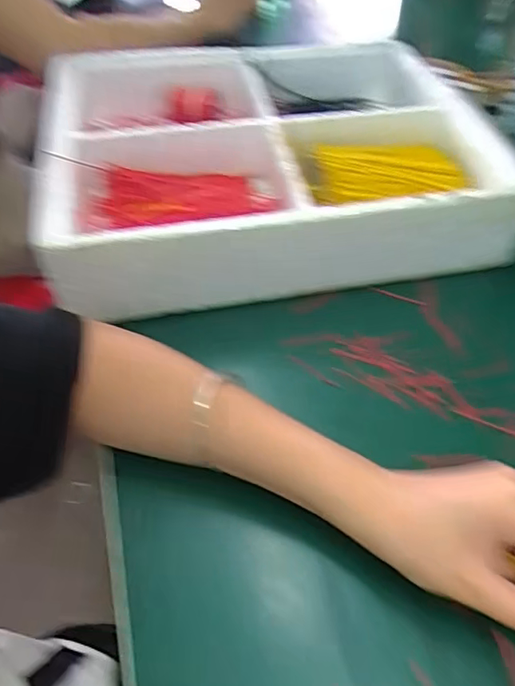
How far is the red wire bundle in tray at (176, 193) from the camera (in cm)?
47.6
